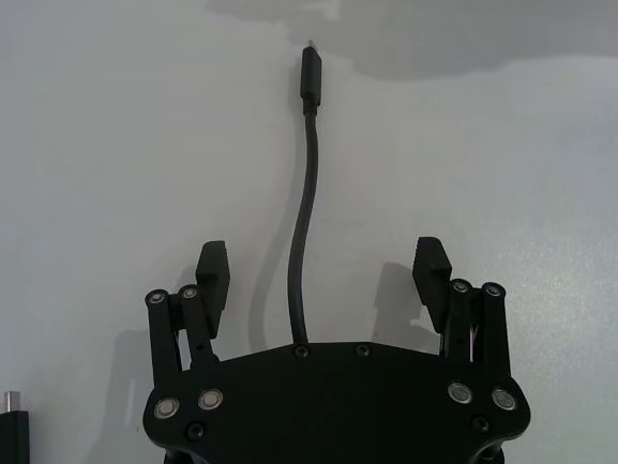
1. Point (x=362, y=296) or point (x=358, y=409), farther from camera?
Point (x=362, y=296)
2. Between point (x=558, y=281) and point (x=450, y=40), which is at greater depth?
Point (x=450, y=40)
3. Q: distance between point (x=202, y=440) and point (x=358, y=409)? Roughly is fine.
3 cm
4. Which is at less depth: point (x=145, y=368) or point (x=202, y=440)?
Point (x=202, y=440)
